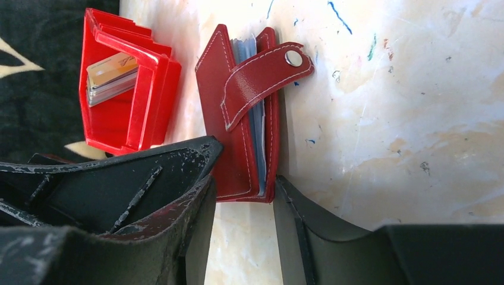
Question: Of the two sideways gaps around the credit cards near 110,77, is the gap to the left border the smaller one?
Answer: yes

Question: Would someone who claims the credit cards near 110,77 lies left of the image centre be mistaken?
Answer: no

